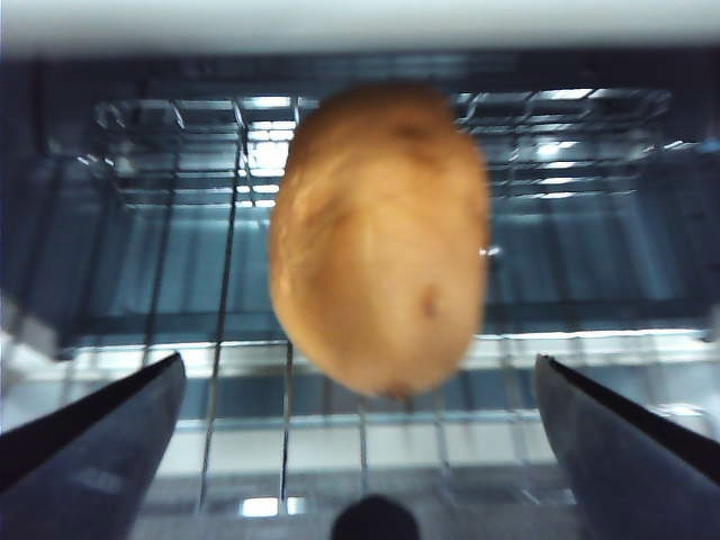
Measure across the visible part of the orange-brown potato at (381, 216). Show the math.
Physical size ≈ 8.9 cm
Endpoints: (381, 82), (381, 395)
Size in the image = 395 - 82 = 313 px
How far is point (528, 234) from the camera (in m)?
0.242
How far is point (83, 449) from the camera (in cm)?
6.9
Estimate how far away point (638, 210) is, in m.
0.244
